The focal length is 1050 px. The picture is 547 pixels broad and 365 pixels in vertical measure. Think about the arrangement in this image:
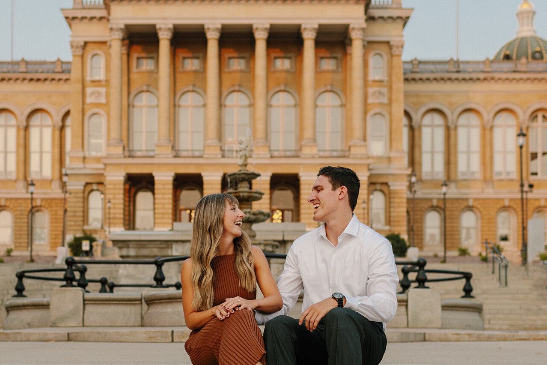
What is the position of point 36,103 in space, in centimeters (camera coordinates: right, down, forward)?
(-1724, -572, 7478)

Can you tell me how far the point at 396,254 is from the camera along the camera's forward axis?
47672 millimetres

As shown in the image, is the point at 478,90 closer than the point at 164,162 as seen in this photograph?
No

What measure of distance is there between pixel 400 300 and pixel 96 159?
51.1 meters

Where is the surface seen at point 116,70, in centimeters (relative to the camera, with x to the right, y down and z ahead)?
(-941, -668, 6196)

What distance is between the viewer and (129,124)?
212 feet

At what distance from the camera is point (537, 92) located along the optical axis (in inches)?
3002

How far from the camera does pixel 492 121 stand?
75789 mm

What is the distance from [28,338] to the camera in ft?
47.6

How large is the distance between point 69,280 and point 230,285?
10097 mm

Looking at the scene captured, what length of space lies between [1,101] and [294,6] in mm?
24884

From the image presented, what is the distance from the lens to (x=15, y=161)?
74.5 metres

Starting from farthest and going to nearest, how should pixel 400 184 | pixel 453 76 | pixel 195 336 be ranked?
pixel 453 76 > pixel 400 184 > pixel 195 336

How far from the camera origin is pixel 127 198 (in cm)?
6363

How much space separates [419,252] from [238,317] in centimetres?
5989

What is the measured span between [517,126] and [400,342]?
64297 millimetres

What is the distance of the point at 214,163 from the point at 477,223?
2240 centimetres

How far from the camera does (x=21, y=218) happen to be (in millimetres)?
73268

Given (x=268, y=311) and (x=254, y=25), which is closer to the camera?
(x=268, y=311)

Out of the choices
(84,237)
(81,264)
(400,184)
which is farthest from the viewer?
(400,184)

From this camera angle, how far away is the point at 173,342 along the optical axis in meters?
13.5

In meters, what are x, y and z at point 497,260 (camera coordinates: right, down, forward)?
(9.51, 3.30, 45.74)

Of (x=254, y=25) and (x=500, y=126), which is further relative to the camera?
(x=500, y=126)
